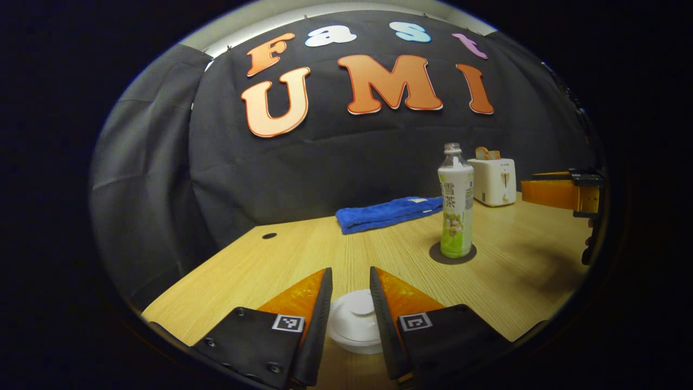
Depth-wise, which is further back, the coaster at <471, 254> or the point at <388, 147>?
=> The point at <388, 147>.
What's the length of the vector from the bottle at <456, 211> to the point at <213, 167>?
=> Roughly 0.862 meters.
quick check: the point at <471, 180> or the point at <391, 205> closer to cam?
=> The point at <471, 180>.
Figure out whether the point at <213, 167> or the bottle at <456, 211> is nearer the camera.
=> The bottle at <456, 211>.
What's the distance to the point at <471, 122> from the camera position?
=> Roughly 0.520 meters.
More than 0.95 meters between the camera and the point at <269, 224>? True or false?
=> False.
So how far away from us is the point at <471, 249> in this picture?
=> Roughly 0.245 meters.
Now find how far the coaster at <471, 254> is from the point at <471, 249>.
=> Roughly 0.021 meters.
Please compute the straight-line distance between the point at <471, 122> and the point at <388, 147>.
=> Roughly 0.408 meters.
